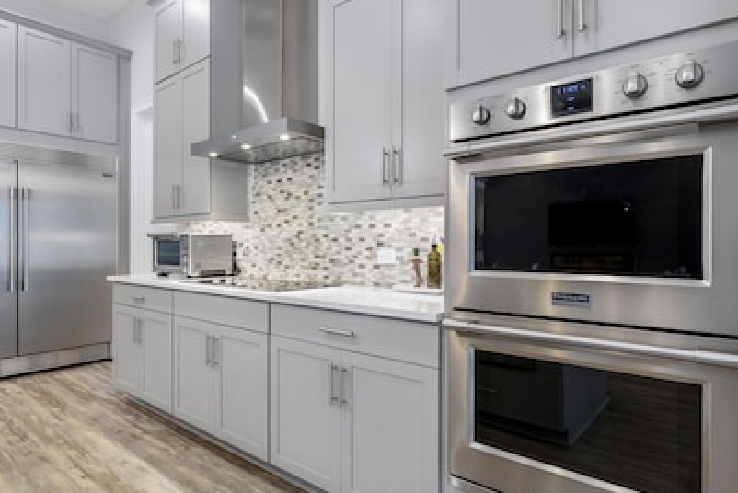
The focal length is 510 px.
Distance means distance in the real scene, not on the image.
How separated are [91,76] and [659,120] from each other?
488 centimetres

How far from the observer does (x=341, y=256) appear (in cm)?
307

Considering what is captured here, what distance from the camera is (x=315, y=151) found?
10.5ft

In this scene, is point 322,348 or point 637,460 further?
point 322,348

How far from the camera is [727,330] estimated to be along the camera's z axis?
1.30 m

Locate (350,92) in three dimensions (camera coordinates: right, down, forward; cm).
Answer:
(-9, -73, 244)

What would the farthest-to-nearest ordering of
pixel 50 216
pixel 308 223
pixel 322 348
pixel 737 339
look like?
pixel 50 216 → pixel 308 223 → pixel 322 348 → pixel 737 339

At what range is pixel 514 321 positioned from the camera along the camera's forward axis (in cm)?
166

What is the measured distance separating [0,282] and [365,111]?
11.7 feet

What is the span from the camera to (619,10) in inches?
57.3

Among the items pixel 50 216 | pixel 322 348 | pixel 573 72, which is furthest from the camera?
pixel 50 216

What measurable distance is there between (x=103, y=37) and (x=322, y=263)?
156 inches

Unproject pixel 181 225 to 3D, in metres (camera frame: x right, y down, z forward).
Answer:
(-1.55, -0.17, 4.13)

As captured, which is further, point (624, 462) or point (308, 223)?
point (308, 223)

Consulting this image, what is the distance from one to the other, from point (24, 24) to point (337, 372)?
424 centimetres

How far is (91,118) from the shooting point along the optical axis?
15.3ft

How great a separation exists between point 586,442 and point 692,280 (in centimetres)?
55

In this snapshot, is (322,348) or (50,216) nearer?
(322,348)

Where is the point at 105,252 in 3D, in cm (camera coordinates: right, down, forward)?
(-250, 6, 471)

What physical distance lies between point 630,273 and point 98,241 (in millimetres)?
4561

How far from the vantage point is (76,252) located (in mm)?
4506

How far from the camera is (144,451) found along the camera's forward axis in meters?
2.78

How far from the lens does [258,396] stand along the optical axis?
2500 mm
